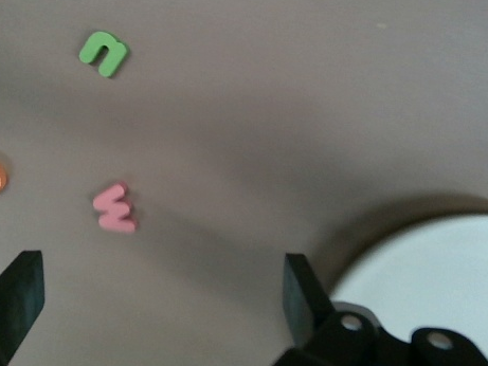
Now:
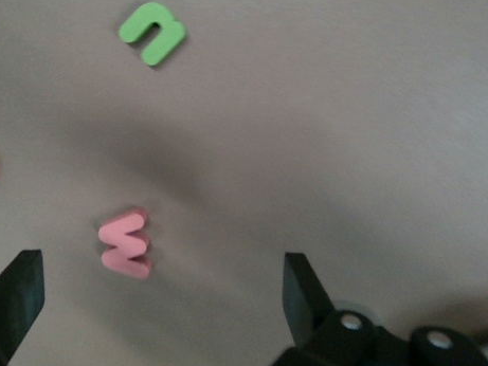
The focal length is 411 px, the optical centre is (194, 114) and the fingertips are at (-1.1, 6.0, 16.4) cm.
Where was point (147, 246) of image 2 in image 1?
[130, 208]
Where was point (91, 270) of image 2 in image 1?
[91, 232]
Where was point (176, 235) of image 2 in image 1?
[152, 197]
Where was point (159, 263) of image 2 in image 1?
[142, 220]
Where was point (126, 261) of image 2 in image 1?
[117, 222]
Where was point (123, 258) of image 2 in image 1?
[114, 220]
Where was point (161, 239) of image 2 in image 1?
[141, 202]
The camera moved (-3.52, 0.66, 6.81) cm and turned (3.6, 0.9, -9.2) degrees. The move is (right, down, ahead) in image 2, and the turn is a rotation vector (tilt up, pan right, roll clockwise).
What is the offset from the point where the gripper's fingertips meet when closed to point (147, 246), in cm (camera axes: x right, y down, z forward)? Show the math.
Same point in image 1: (130, 208)
Lens distortion: small
Corrected for the turn = (130, 208) rotated by (-3.6, -0.9, 9.2) degrees = (106, 224)
Shift in x = 106 − 147 = -41 px
Pixels from centre = 106 − 194 = -88 px
Depth = (focal length × move right − pixels from centre × move ahead) / shift = (411 × (-3.52) − (-88) × 6.81) / (-41) = (-1446.72 − (-599.28)) / (-41) = -847.44 / (-41) = 20.7 cm
Right of the camera = (x − centre x) × depth / focal length = (147 − 194) × 20.7 / 411 = -2.4 cm
Down from the camera = (y − centre y) × depth / focal length = (246 − 114) × 20.7 / 411 = 6.6 cm
From the fingertips = (right, down, depth) − fingertips = (-2.4, 6.6, 20.7) − (-1.1, 6.0, 16.4) = (-1.3, 0.6, 4.3) cm
Between the fingers? no
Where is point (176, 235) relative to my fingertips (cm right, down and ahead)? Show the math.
Same point in image 1: (152, 197)
Lens distortion: small
Corrected for the turn = (152, 197) rotated by (-3.6, -0.9, 9.2) degrees = (130, 216)
Shift in x = 130 − 176 = -46 px
Pixels from centre = 130 − 194 = -64 px
Depth = (focal length × move right − pixels from centre × move ahead) / shift = (411 × (-3.52) − (-64) × 6.81) / (-46) = (-1446.72 − (-435.84)) / (-46) = -1010.88 / (-46) = 22.0 cm
Right of the camera = (x − centre x) × depth / focal length = (176 − 194) × 22.0 / 411 = -1.0 cm
Down from the camera = (y − centre y) × depth / focal length = (235 − 114) × 22.0 / 411 = 6.5 cm
From the fingertips = (right, down, depth) − fingertips = (-1.0, 6.5, 22.0) − (-1.1, 6.0, 16.4) = (0.1, 0.5, 5.6) cm
Between the fingers? no
